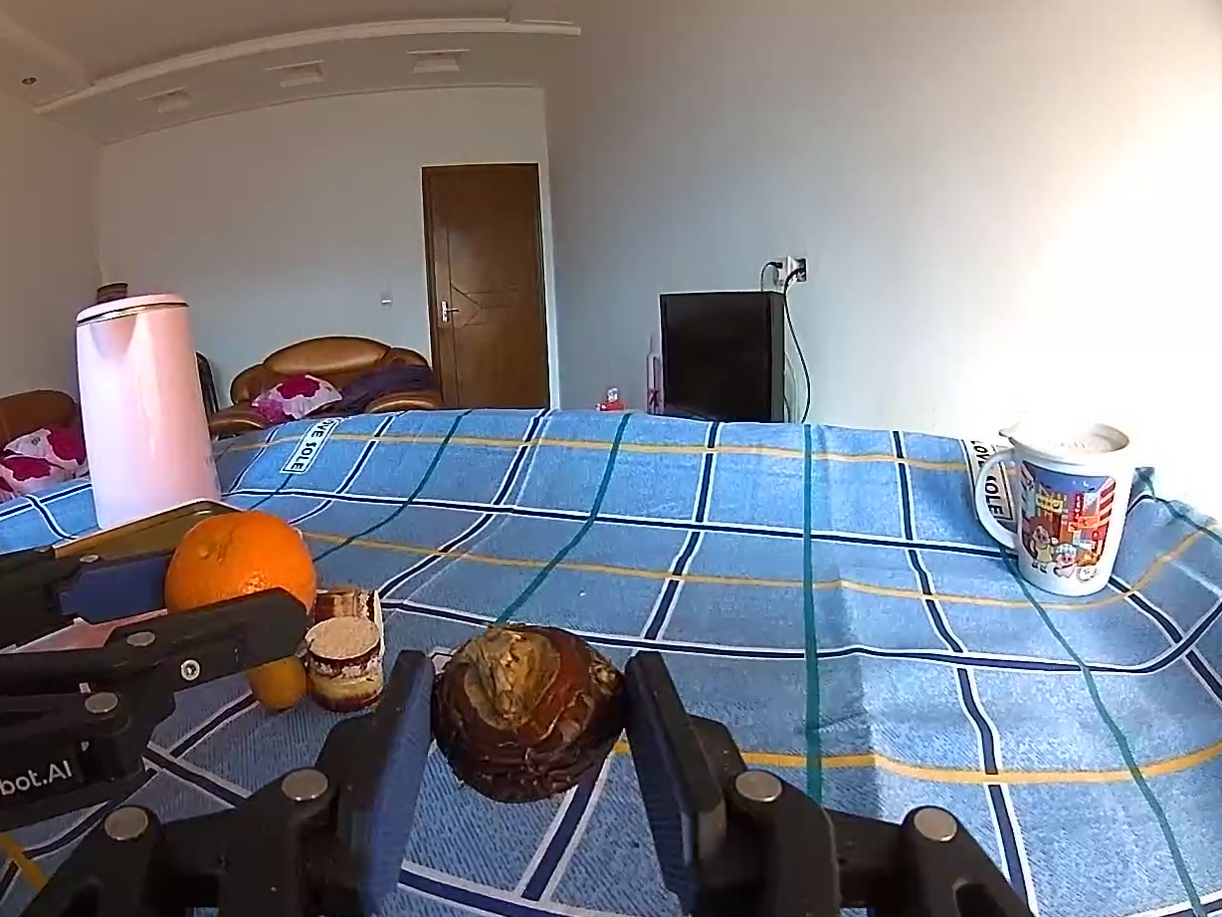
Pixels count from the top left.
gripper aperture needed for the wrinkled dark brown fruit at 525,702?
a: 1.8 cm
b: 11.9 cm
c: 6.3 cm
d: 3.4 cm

d

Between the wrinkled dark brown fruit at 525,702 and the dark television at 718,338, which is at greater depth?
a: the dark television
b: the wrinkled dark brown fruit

a

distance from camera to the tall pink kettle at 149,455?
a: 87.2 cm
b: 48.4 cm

b

